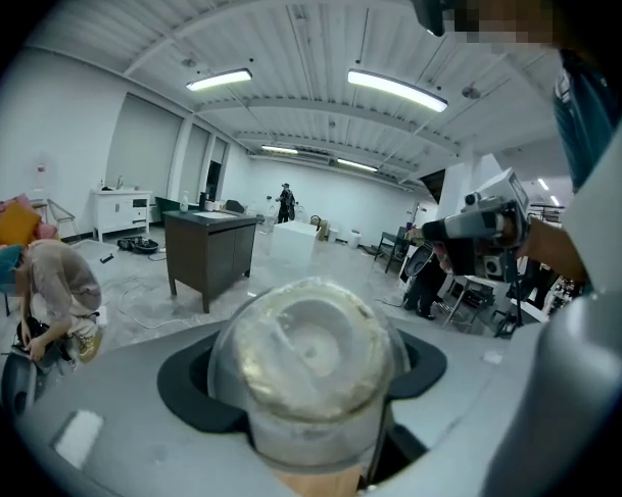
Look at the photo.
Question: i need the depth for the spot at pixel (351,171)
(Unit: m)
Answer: 5.016 m.

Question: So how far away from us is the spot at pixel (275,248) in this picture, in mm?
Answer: 2612 mm.

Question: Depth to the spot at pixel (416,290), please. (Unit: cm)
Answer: 179.0 cm.

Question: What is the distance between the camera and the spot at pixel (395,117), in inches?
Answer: 78.3 in.

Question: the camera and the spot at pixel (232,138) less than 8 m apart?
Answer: Yes.

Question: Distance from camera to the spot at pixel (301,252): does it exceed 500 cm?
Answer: No.

